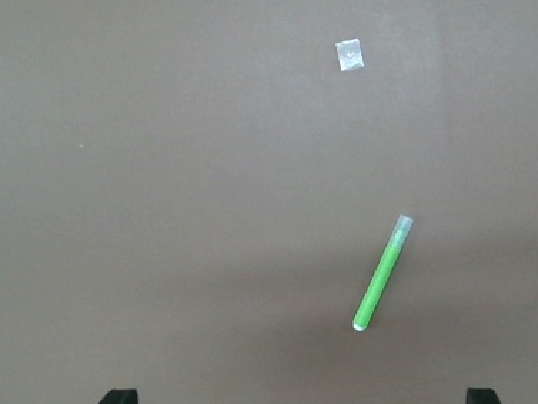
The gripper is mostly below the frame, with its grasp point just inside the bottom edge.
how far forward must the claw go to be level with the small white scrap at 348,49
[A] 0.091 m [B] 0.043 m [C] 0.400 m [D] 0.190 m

[C]

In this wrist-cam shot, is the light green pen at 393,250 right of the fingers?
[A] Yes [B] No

[A]

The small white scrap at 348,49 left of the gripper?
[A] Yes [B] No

[B]

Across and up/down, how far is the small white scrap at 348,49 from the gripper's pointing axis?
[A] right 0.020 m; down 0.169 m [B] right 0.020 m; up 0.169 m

[B]

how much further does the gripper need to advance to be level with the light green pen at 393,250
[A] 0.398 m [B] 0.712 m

[A]

